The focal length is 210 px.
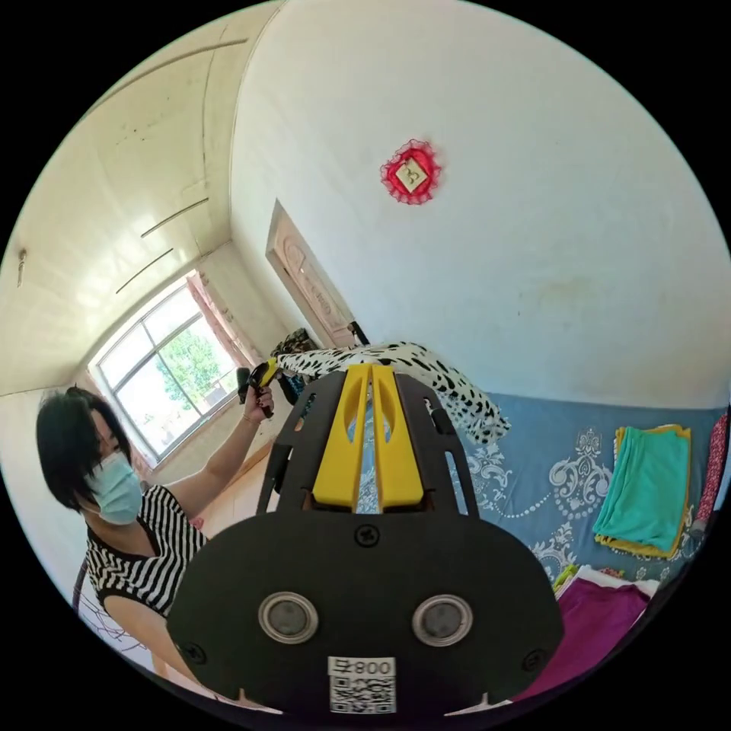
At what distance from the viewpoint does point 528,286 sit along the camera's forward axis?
49.5cm

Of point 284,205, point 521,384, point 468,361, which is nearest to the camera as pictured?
point 521,384

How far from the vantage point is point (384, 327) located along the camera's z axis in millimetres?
1216

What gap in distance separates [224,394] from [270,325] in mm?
1221

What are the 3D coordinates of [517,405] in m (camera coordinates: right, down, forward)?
(0.608, 0.138, 0.716)

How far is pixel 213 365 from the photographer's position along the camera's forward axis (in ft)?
8.630

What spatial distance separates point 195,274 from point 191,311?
576 millimetres

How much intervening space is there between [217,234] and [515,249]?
3301 mm

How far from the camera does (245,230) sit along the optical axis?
1909 millimetres

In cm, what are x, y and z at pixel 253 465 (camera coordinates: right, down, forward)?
(-165.1, 141.2, 275.4)

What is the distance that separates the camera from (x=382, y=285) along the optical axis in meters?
1.004

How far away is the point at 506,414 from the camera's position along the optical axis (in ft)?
2.368

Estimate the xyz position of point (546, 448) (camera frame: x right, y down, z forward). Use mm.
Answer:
(578, 248, 504)

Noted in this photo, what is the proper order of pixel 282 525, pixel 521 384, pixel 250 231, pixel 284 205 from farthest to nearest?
pixel 250 231 → pixel 284 205 → pixel 521 384 → pixel 282 525

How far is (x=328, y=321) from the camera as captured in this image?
1933 millimetres

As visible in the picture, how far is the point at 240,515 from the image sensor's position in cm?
192.2

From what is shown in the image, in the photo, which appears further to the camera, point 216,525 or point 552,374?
point 216,525

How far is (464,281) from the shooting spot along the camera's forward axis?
661 mm

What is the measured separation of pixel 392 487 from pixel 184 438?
3558 millimetres

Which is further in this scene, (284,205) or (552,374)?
(284,205)

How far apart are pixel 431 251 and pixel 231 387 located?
10.030ft

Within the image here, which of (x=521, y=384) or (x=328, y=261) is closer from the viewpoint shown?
(x=521, y=384)

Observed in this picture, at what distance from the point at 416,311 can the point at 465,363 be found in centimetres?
32.5
